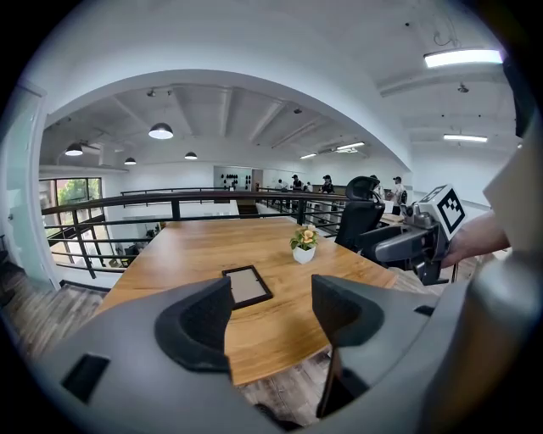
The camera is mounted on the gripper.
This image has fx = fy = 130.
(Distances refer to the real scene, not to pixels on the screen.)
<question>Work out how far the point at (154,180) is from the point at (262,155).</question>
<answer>About 4.97 m, straight-line.</answer>
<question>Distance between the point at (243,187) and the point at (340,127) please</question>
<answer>It comes to 4.66 m.</answer>
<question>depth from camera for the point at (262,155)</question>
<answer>5.73 m.</answer>
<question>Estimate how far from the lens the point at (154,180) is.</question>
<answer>Approximately 4.23 m.</answer>
